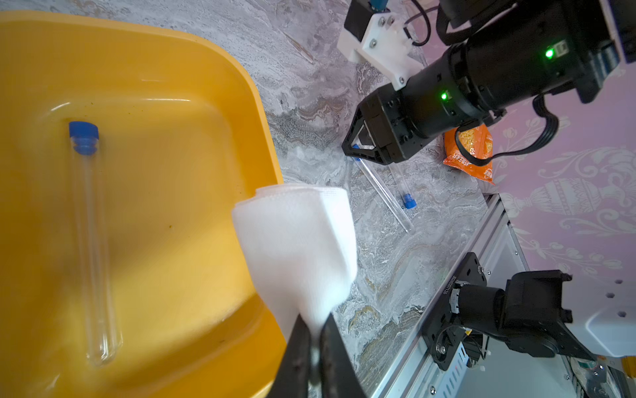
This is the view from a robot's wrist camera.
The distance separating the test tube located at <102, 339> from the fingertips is 166mm.
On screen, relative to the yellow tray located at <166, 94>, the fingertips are lower.
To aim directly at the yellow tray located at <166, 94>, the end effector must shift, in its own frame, up.
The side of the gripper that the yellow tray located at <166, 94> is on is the left.
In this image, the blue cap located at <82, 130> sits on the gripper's left.
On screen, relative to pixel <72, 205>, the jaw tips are lower.
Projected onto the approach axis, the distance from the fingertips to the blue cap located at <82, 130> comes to 102mm.
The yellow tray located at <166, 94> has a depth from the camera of 200mm.
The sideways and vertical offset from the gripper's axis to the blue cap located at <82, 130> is 169mm to the left and 55mm up.
